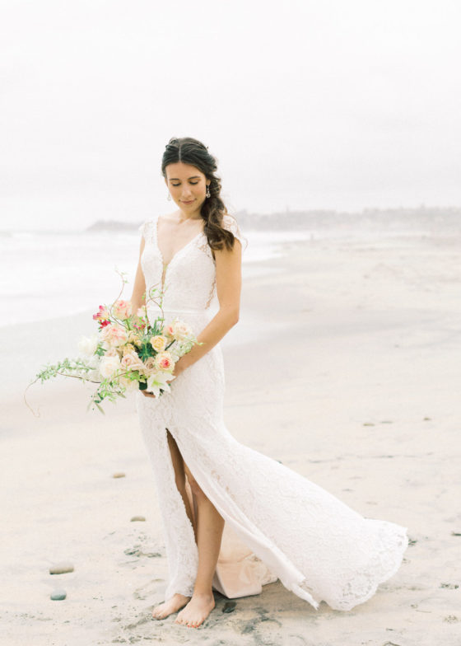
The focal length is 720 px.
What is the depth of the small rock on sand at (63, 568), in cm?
384.0
